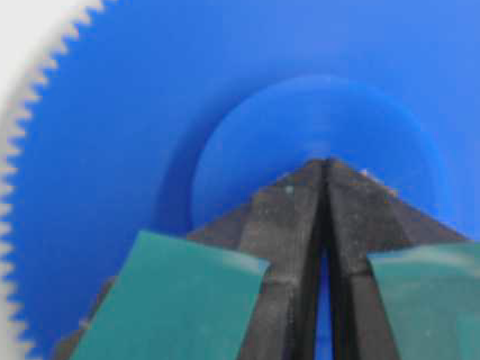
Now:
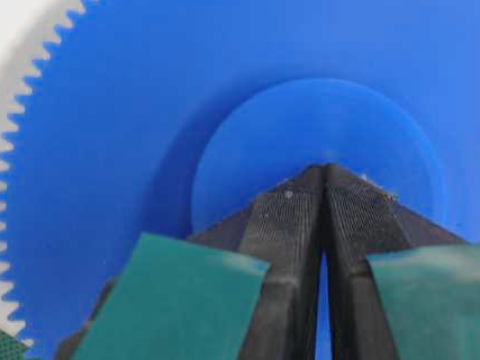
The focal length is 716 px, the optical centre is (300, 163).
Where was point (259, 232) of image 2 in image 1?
moved
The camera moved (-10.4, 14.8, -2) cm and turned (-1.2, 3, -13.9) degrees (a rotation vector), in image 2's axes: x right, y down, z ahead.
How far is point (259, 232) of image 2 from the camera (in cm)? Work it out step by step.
Match in image 1: it moved, so can't triangulate
Depth by eye ≈ 10.8 cm
